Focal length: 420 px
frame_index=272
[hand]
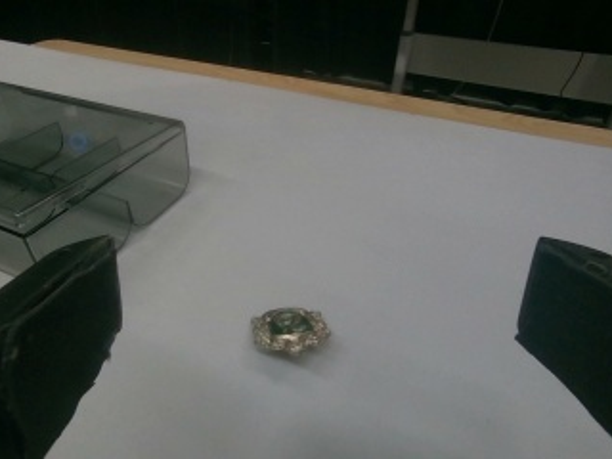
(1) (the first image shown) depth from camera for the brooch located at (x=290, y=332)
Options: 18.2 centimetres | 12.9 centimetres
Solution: 18.2 centimetres
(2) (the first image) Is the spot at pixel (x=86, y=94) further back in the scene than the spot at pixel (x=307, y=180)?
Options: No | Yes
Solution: Yes
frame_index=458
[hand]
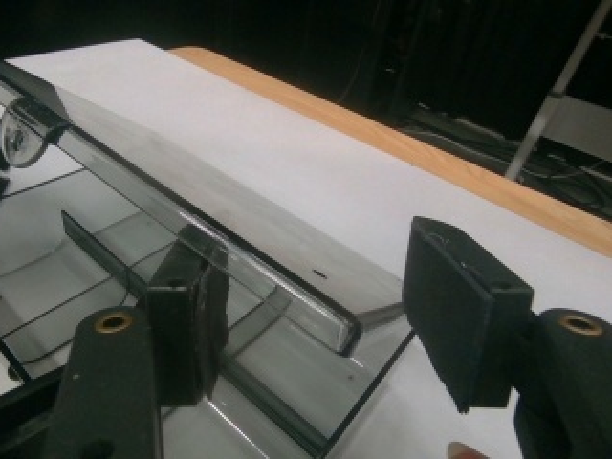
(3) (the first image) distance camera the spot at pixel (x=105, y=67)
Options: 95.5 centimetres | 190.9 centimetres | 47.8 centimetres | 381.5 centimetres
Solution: 47.8 centimetres
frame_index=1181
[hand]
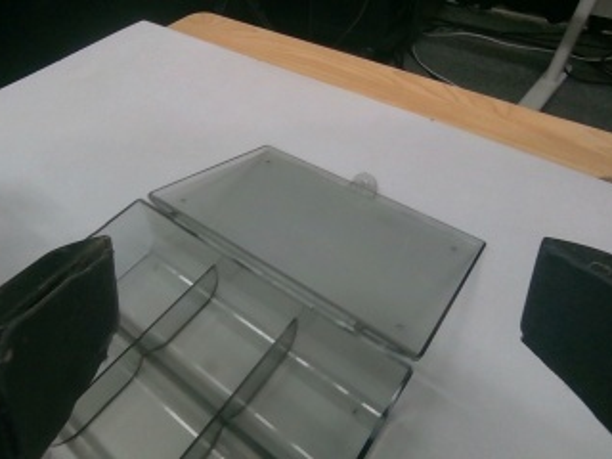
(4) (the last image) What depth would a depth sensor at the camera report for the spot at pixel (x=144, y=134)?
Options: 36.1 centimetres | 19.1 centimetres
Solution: 36.1 centimetres
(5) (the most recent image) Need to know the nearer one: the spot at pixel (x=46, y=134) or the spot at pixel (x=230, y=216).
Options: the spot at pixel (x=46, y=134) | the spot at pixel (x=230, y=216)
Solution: the spot at pixel (x=230, y=216)
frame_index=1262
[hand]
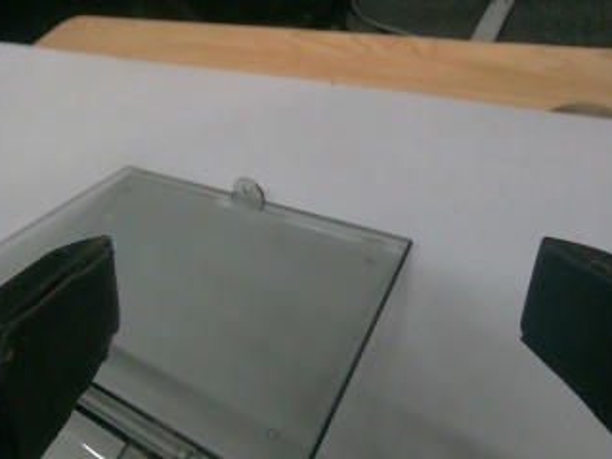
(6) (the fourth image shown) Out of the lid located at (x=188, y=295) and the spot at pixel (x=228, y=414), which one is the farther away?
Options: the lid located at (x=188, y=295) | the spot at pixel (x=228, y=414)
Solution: the lid located at (x=188, y=295)
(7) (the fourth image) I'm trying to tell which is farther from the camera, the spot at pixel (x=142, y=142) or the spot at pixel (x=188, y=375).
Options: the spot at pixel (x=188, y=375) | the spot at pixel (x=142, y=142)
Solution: the spot at pixel (x=142, y=142)
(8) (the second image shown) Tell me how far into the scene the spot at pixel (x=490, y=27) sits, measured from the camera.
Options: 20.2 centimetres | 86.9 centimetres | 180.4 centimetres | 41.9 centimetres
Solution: 180.4 centimetres
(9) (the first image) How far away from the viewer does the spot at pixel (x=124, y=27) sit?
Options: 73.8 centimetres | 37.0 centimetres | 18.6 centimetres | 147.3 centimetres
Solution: 147.3 centimetres
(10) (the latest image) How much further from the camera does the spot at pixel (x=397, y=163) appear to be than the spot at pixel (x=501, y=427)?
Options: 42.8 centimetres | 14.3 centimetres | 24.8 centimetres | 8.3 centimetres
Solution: 8.3 centimetres
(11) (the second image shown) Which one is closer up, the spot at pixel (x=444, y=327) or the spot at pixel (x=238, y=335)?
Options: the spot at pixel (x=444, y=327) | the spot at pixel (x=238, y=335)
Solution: the spot at pixel (x=444, y=327)
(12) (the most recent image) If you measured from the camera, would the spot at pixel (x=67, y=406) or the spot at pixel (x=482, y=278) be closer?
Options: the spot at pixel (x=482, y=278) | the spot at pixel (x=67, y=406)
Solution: the spot at pixel (x=67, y=406)
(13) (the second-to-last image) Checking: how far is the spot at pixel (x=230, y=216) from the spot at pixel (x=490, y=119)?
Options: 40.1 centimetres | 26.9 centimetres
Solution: 26.9 centimetres
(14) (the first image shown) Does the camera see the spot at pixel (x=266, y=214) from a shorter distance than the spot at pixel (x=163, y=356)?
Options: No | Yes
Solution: No
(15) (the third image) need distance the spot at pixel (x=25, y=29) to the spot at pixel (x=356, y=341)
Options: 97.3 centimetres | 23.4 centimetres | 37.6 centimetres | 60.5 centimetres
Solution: 97.3 centimetres
